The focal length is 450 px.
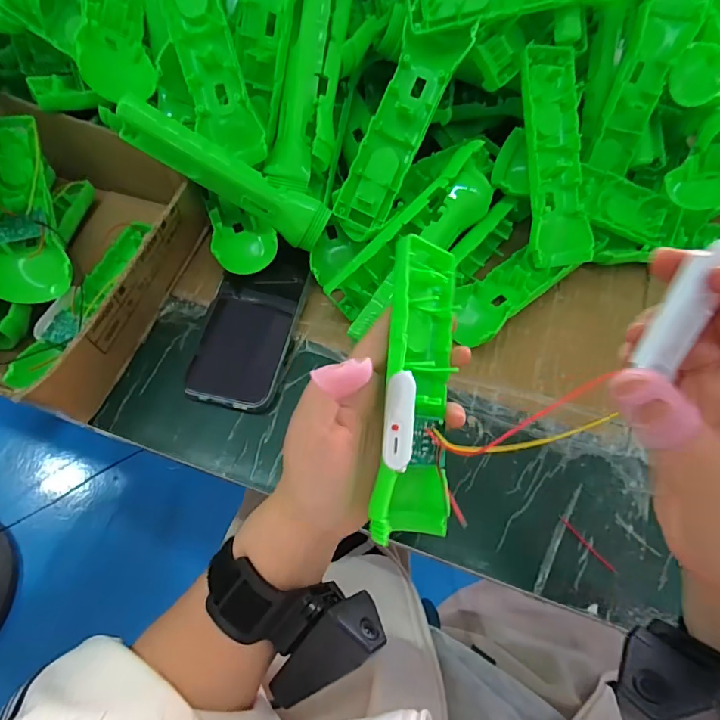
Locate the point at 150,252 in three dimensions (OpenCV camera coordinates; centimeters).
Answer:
(-15.6, -8.0, 33.5)

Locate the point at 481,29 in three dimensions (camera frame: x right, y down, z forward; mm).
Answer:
(91, -247, 336)

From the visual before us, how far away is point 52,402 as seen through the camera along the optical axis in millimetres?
302

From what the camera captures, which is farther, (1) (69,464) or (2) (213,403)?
(1) (69,464)

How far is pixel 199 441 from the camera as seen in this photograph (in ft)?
1.105

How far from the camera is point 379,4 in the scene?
359 millimetres

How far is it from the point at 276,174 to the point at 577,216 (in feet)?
0.792

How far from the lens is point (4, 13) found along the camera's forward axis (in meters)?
0.342

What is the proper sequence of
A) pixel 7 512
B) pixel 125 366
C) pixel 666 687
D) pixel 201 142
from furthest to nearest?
pixel 7 512, pixel 125 366, pixel 201 142, pixel 666 687

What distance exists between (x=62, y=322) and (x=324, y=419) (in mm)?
249

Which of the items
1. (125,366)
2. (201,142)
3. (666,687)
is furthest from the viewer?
(125,366)

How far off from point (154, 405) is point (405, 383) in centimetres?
21.8

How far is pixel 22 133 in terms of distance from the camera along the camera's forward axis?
1.201 ft

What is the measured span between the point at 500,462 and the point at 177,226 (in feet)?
1.023

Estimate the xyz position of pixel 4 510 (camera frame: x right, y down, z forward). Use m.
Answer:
(-0.812, 0.345, 1.029)

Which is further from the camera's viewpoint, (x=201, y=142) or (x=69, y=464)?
(x=69, y=464)

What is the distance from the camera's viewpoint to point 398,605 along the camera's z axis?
399 mm

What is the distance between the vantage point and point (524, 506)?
1.031 ft

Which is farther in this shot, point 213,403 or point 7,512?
point 7,512

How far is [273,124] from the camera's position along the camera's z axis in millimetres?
357

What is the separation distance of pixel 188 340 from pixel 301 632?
23.5 centimetres

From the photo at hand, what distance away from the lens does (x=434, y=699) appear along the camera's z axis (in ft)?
1.100

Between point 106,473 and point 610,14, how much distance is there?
1.184 m
